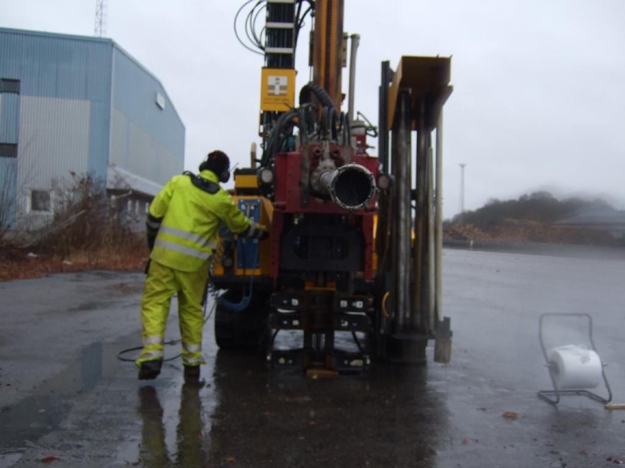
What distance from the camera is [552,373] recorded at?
5426 mm

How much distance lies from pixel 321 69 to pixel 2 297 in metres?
7.26

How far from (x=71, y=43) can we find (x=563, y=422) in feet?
95.5

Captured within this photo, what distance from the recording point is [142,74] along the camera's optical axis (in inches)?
1357

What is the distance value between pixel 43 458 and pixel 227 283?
306 cm

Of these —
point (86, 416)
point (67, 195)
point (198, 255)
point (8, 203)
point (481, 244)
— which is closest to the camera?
point (86, 416)

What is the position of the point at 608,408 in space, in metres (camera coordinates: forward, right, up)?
(5.06, 2.31, -1.36)

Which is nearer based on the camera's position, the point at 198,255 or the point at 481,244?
the point at 198,255

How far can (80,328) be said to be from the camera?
829 centimetres

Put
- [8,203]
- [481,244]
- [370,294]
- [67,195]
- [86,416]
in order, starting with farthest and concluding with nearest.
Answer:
1. [481,244]
2. [67,195]
3. [8,203]
4. [370,294]
5. [86,416]

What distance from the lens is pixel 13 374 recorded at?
5.67m

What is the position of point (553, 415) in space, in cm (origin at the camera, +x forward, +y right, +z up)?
(491, 183, -138)

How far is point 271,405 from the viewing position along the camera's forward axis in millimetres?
4996

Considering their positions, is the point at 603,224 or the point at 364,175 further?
the point at 603,224

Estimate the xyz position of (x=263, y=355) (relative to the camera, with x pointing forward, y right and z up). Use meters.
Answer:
(6.89, -0.52, -1.29)

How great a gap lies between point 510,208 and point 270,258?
16.3 meters

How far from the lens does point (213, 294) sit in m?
7.16

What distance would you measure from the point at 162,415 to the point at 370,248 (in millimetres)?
2358

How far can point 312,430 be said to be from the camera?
4.45 metres

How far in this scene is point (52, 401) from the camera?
4.91m

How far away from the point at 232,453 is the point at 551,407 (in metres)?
2.65

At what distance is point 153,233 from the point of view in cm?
569

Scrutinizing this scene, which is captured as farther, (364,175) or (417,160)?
(417,160)
